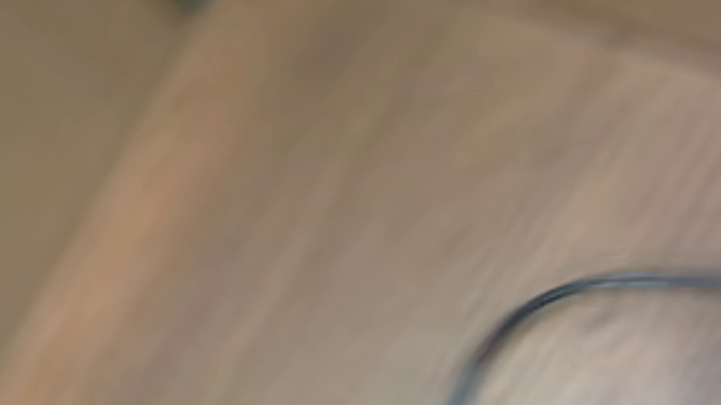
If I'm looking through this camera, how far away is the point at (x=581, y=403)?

34.4 cm.

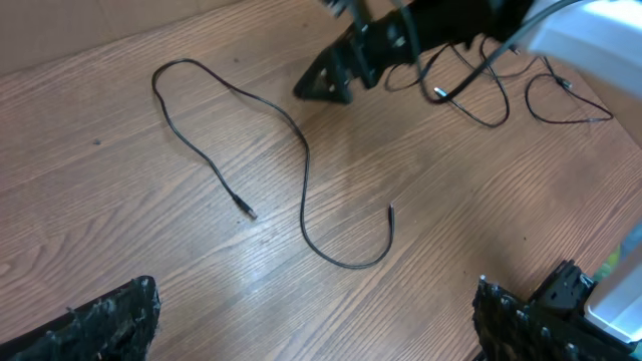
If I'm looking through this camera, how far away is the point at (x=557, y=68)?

77.7 cm.

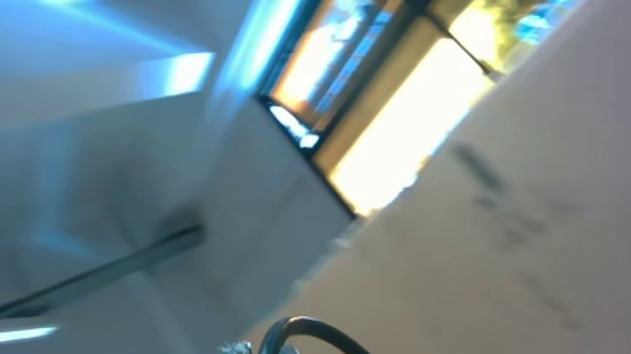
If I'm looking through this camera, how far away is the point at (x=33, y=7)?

240.1 cm.

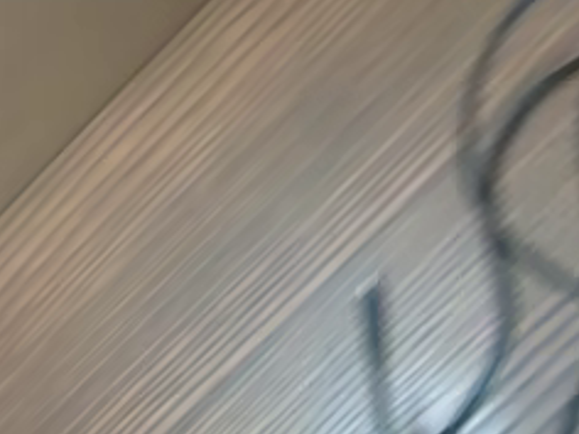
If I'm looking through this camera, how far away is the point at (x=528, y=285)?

35.4 cm.

